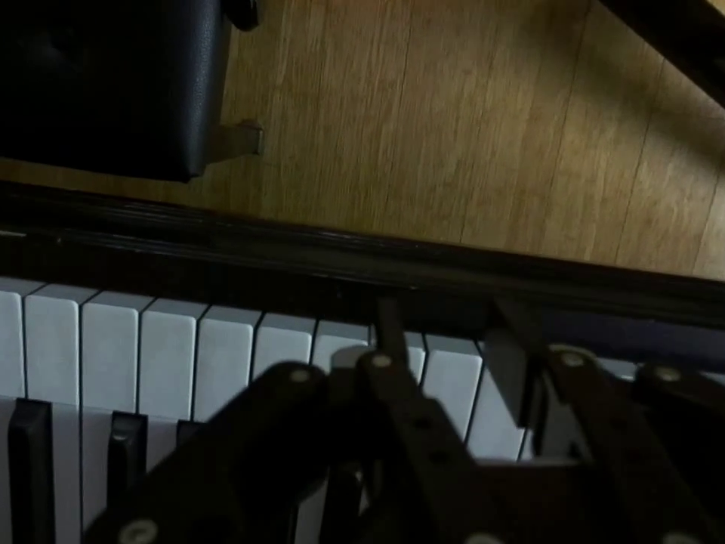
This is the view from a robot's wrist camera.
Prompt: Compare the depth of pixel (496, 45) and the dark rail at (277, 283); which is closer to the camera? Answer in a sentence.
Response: Between pixel (496, 45) and the dark rail at (277, 283), the one more in the foreground is the dark rail at (277, 283).

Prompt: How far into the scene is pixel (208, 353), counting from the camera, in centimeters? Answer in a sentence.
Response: The depth of pixel (208, 353) is 22.4 centimeters.

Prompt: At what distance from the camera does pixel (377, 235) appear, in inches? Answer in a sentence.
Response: Measured from the camera, pixel (377, 235) is 11.4 inches away.

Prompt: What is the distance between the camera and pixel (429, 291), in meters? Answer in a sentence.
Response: The camera is separated from pixel (429, 291) by 0.238 meters.

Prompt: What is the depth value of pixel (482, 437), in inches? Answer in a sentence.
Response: The z-distance from the camera to pixel (482, 437) is 9.3 inches.

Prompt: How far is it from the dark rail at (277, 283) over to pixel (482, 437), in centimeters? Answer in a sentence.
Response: The dark rail at (277, 283) and pixel (482, 437) are 10.9 centimeters apart.

